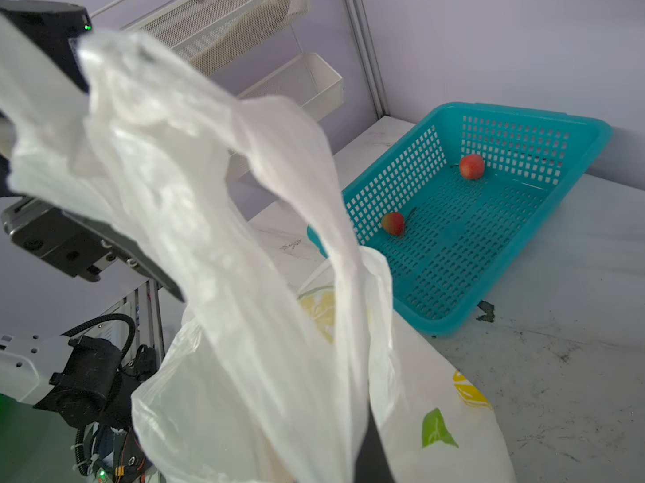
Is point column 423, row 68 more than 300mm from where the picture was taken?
Yes
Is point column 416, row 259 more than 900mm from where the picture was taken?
No
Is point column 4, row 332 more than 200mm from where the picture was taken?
Yes
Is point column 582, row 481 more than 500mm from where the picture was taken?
No
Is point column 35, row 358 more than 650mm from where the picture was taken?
No
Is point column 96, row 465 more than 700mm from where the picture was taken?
No
